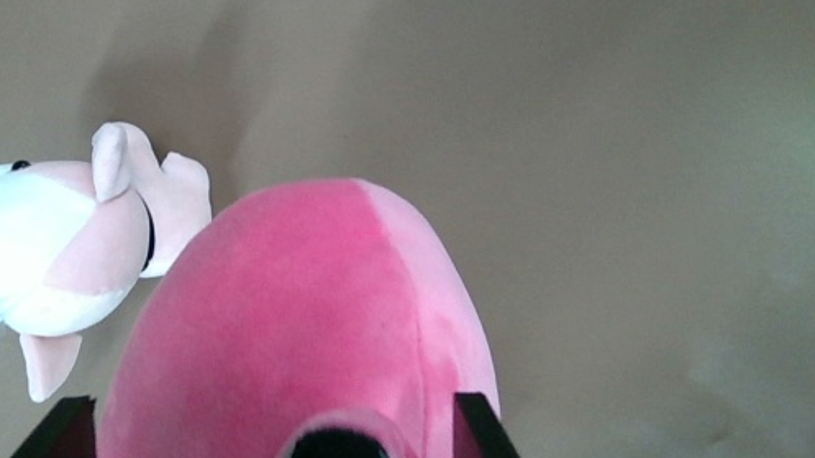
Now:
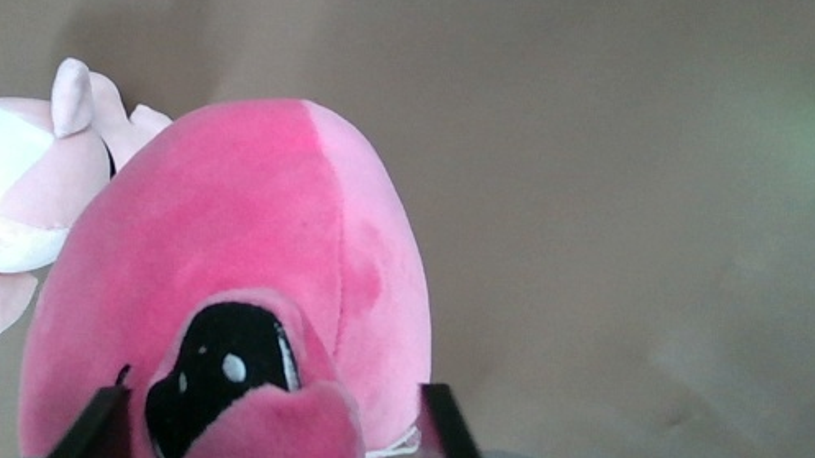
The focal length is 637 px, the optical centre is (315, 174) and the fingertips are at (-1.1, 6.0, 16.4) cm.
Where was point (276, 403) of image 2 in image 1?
out of view
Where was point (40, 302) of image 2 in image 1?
[110, 396]
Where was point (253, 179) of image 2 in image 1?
[326, 279]
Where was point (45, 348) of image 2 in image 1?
[126, 454]
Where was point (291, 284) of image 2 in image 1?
[377, 391]
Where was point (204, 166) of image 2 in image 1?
[274, 265]
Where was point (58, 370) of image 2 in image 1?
out of view
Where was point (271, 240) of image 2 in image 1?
[353, 345]
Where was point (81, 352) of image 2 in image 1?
out of view
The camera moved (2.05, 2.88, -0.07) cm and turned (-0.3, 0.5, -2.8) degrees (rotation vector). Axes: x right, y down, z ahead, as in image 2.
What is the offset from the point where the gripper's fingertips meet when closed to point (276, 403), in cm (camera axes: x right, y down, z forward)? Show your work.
Match in image 1: out of view, so can't triangulate
Estimated depth ≈ 13.7 cm
Right of the camera = (x − centre x) × depth / focal length = (276 − 315) × 13.7 / 637 = -0.8 cm
Down from the camera = (y − centre y) × depth / focal length = (403 − 174) × 13.7 / 637 = 4.9 cm
From the fingertips = (right, down, depth) − fingertips = (-0.8, 4.9, 13.7) − (-1.1, 6.0, 16.4) = (0.3, -1.1, -2.7) cm
Between the fingers? maybe
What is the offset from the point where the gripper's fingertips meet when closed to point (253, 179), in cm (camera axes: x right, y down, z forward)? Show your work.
Match in image 1: (326, 279)
Lens distortion: small
Corrected for the turn = (326, 279) rotated by (0.3, -0.5, 2.8) degrees = (315, 276)
Parallax in y = 276 − 179 = 97 px
Pixels from centre = 276 − 174 = 102 px
Depth = (focal length × move down − pixels from centre × move ahead) / parallax = (637 × 2.88 − 102 × (-0.07)) / 97 = (1834.56 − (-7.14)) / 97 = 1841.7 / 97 = 19.0 cm
Right of the camera = (x − centre x) × depth / focal length = (253 − 315) × 19.0 / 637 = -1.8 cm
Down from the camera = (y − centre y) × depth / focal length = (179 − 174) × 19.0 / 637 = 0.1 cm
From the fingertips = (right, down, depth) − fingertips = (-1.8, 0.1, 19.0) − (-1.1, 6.0, 16.4) = (-0.7, -5.9, 2.6) cm
Between the fingers? no
